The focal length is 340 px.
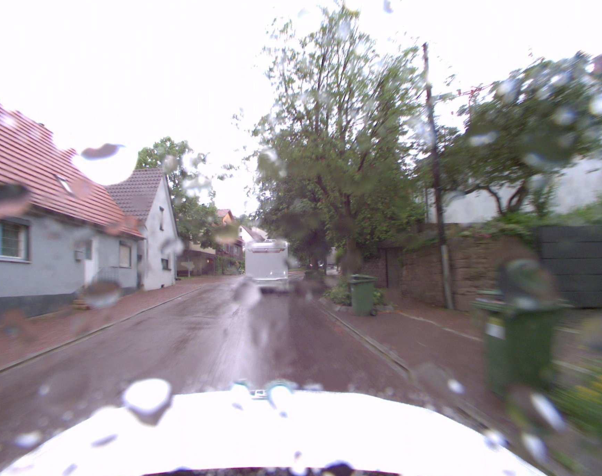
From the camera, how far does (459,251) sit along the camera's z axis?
405 inches

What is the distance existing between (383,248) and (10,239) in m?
18.7

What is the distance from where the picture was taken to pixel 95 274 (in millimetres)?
12054

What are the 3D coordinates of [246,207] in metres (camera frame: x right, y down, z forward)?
(-3.64, -1.87, 21.42)

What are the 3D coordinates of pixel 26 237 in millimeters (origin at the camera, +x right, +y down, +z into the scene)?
(-7660, -45, 8490)

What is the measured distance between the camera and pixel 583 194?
1618 cm

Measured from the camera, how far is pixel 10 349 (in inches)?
215

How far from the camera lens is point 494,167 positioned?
1124 centimetres

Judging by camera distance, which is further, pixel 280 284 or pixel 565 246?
pixel 280 284

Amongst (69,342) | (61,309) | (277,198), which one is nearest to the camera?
(69,342)

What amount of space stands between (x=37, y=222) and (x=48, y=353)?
5281 millimetres

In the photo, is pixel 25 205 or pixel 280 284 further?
pixel 280 284

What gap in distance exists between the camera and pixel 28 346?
570 centimetres

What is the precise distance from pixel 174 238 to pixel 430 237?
16.3 meters

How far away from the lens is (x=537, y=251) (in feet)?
33.2

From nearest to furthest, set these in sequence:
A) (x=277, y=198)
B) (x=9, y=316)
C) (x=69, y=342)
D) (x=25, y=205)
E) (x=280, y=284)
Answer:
(x=69, y=342) → (x=9, y=316) → (x=25, y=205) → (x=280, y=284) → (x=277, y=198)

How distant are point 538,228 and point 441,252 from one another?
269 centimetres

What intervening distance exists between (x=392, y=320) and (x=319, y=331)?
215 centimetres

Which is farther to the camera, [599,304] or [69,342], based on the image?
[599,304]

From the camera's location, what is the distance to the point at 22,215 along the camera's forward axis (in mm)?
8330

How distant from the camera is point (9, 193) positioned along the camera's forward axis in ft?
25.7

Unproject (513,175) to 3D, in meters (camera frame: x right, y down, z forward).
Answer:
(6.34, -1.82, 11.36)

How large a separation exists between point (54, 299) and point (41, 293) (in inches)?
25.6
